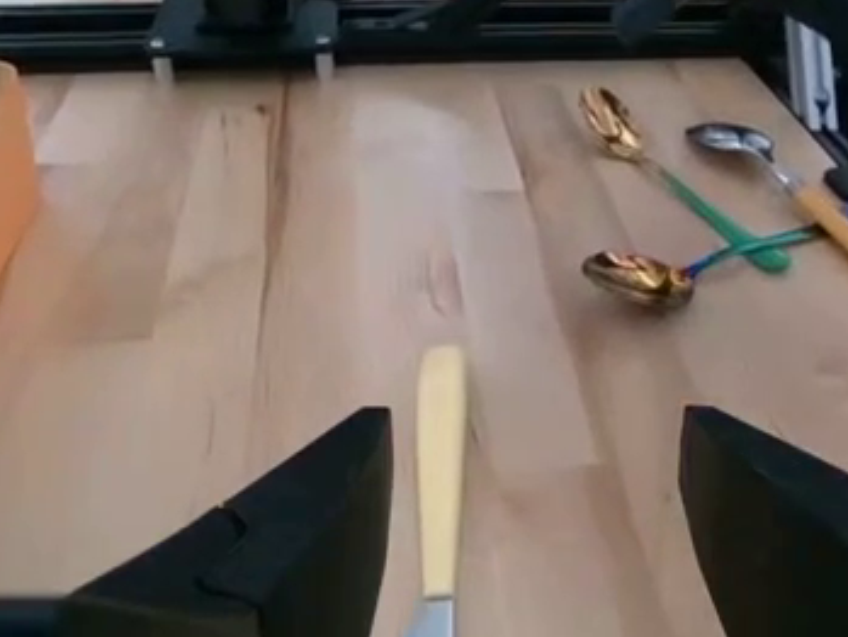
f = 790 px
For a straight-on approach to the yellow-handled knife at (438, 475), what lateral and vertical repositioning does the gripper need first in cm?
2.1 cm to the left; 9.6 cm down
Is the gripper to the left of the coloured-handled spoons at (739, 237) in the image? Reply YES or NO.
YES
Along the tool's pointing axis, how far past the tip is the yellow-handled knife at (438, 475) in cm?
14.9 cm
Teleop check — nudging the hand 18 cm forward, would it still be short of the coloured-handled spoons at (739, 237)? Reply YES or NO.
YES
